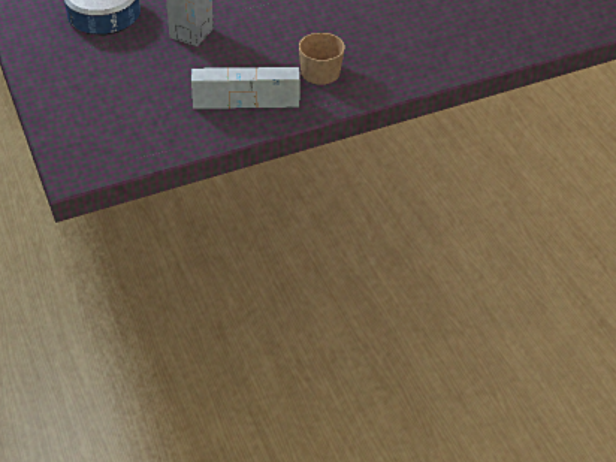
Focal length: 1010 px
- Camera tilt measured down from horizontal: 48°
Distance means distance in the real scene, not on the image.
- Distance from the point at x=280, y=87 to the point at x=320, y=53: 0.093 m
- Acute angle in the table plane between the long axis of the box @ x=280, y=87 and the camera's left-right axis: 2°
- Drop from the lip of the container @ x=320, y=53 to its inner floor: 0.033 m
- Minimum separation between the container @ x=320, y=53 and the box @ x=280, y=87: 0.021 m
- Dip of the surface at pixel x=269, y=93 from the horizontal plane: 90°
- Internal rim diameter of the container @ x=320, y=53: 0.046 m
